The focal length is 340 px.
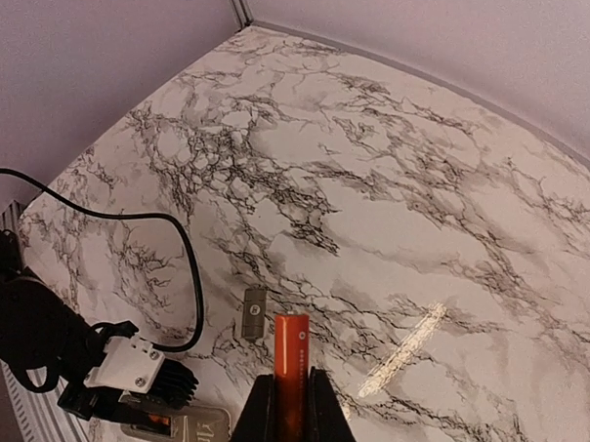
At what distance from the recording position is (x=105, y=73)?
0.612 m

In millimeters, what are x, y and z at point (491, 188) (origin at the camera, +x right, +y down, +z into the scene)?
(241, -38, 363)

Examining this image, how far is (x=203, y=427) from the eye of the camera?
276 millimetres

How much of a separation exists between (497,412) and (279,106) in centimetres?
50.3

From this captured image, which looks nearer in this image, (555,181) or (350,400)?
(350,400)

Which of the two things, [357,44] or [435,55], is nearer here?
[435,55]

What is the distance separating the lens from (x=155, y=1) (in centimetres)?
59.8

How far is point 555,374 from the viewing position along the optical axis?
0.242 m

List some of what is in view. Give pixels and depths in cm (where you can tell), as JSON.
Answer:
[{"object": "black cable", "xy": [195, 269]}, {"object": "small loose grey cover plate", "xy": [252, 312], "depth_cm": 35.0}]

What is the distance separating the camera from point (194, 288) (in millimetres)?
381

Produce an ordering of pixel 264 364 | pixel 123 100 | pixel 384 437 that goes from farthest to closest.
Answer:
pixel 123 100, pixel 264 364, pixel 384 437

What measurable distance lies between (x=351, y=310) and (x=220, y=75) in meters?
0.515

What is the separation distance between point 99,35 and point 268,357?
0.695m

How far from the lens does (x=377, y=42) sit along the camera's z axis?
541 mm

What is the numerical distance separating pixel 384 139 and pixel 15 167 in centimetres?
74.1

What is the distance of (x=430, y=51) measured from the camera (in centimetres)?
47.1

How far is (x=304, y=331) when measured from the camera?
0.306 feet

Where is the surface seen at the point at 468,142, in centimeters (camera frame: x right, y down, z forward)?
(23.3, -10.4, 40.4)
